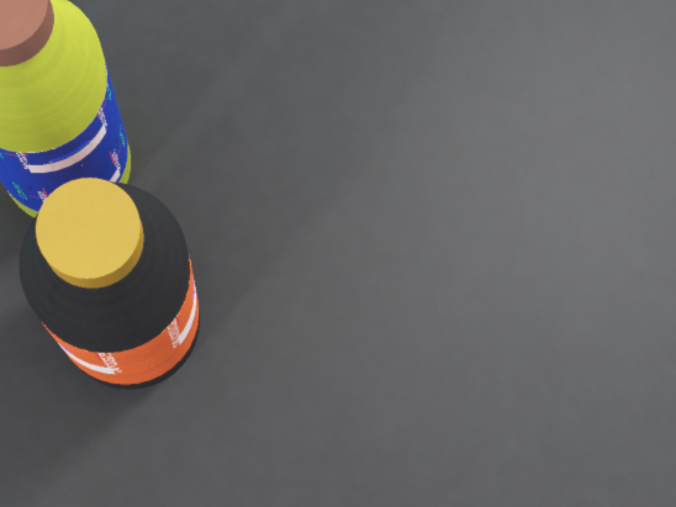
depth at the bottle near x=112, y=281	403 millimeters
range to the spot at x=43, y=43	405 millimeters
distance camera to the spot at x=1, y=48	392 millimeters
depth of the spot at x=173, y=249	431 millimeters
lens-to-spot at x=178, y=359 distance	511 millimeters
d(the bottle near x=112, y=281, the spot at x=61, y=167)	83 millimeters
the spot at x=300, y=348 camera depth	534 millimeters
